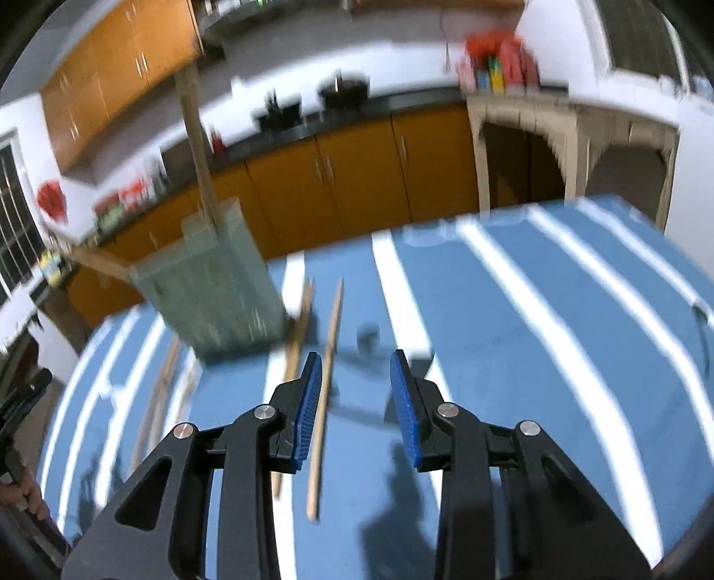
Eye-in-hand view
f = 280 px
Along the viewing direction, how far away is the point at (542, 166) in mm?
1262
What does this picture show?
A black gripper with blue fingertips is over a blue and white striped surface in a kitchen, with thin wooden sticks and a grey-green holder in front of it.
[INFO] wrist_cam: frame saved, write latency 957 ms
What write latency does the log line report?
The log line reports a write latency of 957 ms.
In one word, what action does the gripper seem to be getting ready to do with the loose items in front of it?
Grasping
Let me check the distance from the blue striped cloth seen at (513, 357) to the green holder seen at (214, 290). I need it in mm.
269
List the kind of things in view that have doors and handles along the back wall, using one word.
Cupboards
